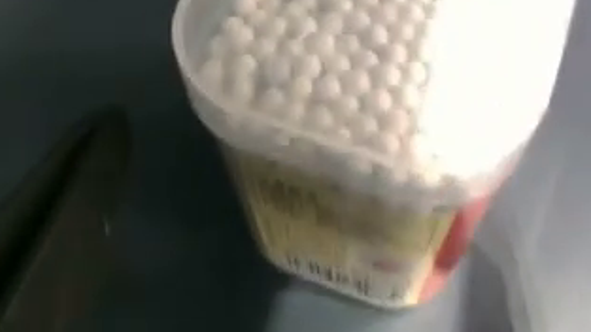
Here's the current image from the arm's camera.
Q: Compute the depth of the point at (36, 80) in camera coordinates. I need it in inches. Roughly is fine. Say it as you would aloud.
A: eight inches
Q: the point at (276, 87) vs the point at (193, 287), which is further away
A: the point at (193, 287)
Q: Camera-to-point at (259, 93) range? I need it in inches. Roughly is fine. Say it as you would aloud.
A: four inches
Q: Which one is more distant from the lens: the point at (136, 312) or the point at (499, 65)?
A: the point at (136, 312)
Q: From the camera's point of view, is the point at (520, 125) more than 9 inches away? (yes/no)
A: no
